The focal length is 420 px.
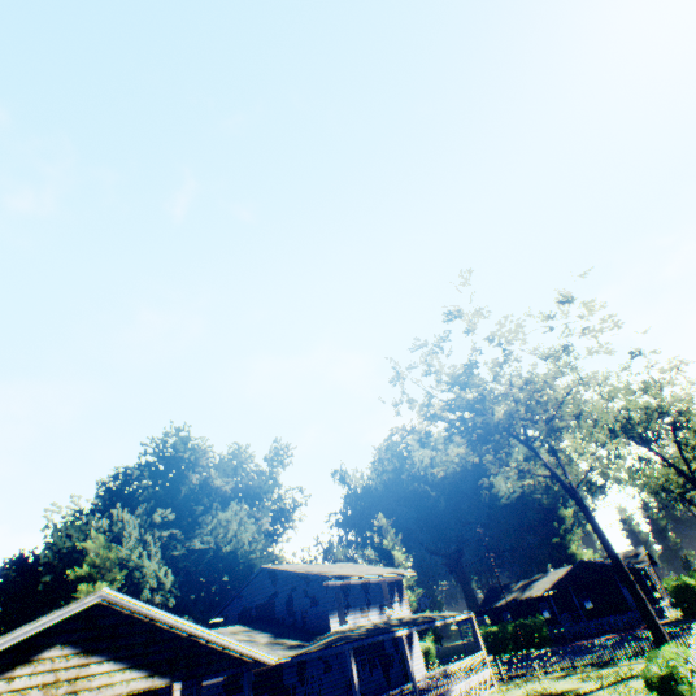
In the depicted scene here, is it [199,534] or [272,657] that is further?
[199,534]

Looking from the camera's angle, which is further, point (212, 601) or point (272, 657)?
point (212, 601)

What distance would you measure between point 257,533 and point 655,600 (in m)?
44.5

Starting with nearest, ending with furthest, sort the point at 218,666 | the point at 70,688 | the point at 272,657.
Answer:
1. the point at 70,688
2. the point at 218,666
3. the point at 272,657

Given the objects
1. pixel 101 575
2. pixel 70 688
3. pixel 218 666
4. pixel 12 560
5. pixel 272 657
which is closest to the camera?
pixel 70 688

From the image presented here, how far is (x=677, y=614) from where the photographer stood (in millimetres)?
42695

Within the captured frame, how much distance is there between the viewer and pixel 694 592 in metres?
36.8

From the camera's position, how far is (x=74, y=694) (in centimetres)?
941

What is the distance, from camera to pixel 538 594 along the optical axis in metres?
52.5

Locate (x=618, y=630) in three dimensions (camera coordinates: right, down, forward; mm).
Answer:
(26946, 28419, 42014)

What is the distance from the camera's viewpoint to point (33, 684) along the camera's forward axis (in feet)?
29.4

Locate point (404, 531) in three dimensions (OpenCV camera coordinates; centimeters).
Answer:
(1019, 3383, 7568)

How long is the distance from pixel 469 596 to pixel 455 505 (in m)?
18.6

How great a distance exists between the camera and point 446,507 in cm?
6971

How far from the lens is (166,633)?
11.6 metres

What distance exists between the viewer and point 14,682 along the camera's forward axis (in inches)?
344

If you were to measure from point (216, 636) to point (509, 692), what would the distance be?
76.4 feet

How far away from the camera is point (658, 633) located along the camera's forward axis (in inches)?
922

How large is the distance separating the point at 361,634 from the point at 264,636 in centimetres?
638

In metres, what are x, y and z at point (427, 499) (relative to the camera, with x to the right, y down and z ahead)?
(14.11, 27.32, 74.05)

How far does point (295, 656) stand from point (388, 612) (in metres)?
15.5

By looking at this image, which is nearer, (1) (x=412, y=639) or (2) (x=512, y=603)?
(1) (x=412, y=639)

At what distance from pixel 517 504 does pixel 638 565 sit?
2240cm
